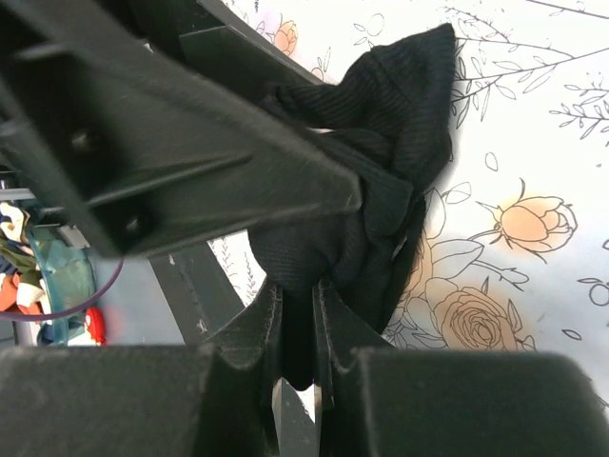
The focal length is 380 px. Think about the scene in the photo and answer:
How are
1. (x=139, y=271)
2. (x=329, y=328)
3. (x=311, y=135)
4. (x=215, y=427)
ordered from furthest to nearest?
(x=139, y=271) → (x=311, y=135) → (x=329, y=328) → (x=215, y=427)

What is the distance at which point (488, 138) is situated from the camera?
112 mm

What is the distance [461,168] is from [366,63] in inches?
2.00

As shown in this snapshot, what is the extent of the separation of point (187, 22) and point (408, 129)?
0.278 ft

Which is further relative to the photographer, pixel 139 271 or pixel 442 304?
pixel 139 271

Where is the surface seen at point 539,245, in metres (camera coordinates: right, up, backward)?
(0.066, -0.004, -0.105)

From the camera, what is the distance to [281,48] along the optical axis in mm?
185

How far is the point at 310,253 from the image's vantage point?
0.130 metres

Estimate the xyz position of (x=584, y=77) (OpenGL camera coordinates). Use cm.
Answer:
(7.0, 3.9, -9.2)

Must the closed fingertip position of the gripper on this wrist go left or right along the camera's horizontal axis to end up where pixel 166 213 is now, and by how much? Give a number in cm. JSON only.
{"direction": "left", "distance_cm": 4.4}

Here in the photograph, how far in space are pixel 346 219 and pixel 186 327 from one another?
0.256 meters

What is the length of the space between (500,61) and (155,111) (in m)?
0.099

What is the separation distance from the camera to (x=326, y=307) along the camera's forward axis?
4.08 inches

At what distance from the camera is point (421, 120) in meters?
0.121

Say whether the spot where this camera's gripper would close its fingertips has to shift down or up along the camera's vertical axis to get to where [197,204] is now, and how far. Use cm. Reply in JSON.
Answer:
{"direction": "up", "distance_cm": 2.8}

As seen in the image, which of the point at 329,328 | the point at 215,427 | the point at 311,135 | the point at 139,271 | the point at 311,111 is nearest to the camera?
the point at 215,427

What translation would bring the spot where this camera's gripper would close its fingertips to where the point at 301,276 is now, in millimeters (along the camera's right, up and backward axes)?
(0, 4, 20)

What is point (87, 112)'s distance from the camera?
0.335ft

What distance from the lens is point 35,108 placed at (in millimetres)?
92

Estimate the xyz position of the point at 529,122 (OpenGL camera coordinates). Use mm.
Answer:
(63, 31, -103)

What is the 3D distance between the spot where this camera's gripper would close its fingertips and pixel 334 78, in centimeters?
8.7

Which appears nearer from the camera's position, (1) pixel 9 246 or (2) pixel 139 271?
(2) pixel 139 271

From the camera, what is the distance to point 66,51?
0.089m

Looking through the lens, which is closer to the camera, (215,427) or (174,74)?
(215,427)

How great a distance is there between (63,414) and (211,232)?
9.1 cm

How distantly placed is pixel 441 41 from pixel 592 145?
0.053 meters

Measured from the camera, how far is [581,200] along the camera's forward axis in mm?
96
